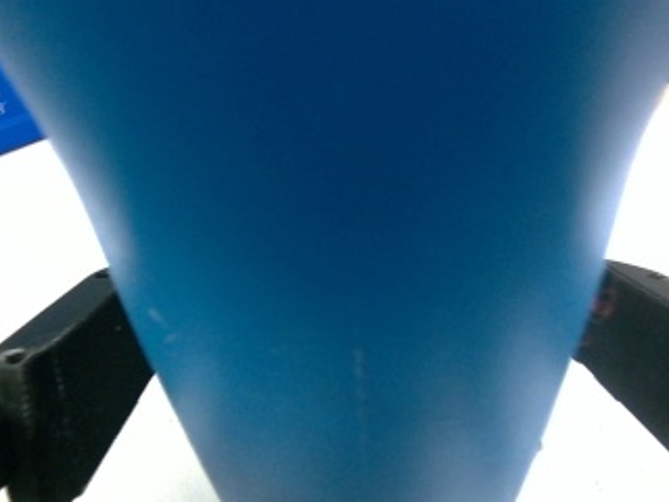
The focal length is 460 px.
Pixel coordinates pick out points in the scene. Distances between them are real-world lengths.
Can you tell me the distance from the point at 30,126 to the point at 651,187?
391 mm

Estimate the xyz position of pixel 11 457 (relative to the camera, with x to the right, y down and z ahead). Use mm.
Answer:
(-43, 28, 59)

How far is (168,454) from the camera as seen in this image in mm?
151

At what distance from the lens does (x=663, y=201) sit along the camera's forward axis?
0.228m

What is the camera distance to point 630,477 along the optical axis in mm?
137

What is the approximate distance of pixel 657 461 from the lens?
0.140 meters

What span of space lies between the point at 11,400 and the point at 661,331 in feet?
0.327

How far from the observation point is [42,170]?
0.292m

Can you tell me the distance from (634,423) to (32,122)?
1.250 ft

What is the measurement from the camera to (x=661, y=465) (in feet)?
0.457

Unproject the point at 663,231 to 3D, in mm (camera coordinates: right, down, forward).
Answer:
(153, -9, 213)

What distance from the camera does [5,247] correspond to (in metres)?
0.236

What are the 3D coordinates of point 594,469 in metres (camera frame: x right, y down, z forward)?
(0.080, 0.067, 0.140)

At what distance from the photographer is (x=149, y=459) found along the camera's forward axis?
150 millimetres

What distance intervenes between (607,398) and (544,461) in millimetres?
34

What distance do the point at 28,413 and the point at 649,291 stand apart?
9.9cm

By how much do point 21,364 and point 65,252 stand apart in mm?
199

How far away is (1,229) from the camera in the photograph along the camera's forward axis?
0.249 m
